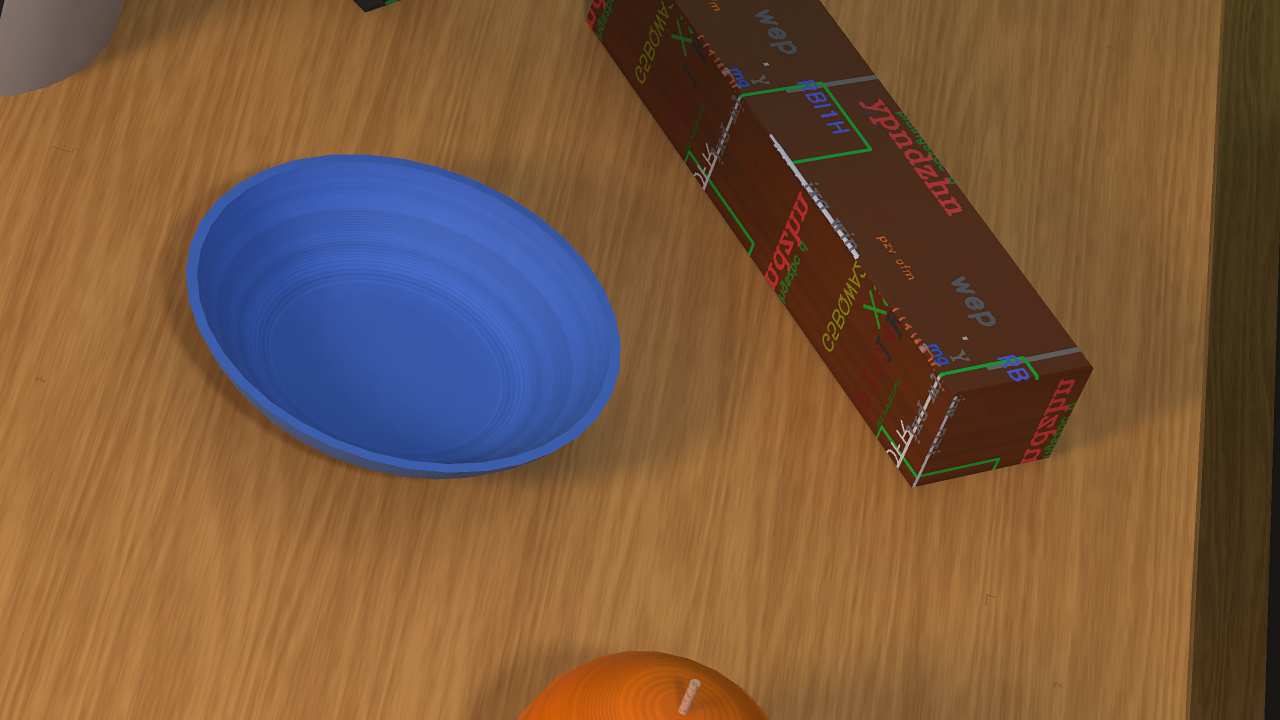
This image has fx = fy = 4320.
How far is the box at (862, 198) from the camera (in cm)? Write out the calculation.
Real span ≈ 5.9 cm
Edge pixels: (761, 270), (931, 151)
Span in the image = √((931 - 761)² + (270 - 151)²) = 208 px
Distance from the camera = focal length · real span / span in the image = 4320 · 5.9 / 208 = 122.5 cm
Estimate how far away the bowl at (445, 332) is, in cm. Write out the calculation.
Real span ≈ 11.8 cm
Edge pixels: (191, 242), (611, 392)
Span in the image = √((611 - 191)² + (392 - 242)²) = 446 px
Distance from the camera = focal length · real span / span in the image = 4320 · 11.8 / 446 = 114.3 cm
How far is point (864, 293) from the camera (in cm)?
119.4
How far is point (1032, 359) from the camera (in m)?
1.185
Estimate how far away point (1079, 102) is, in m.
1.336
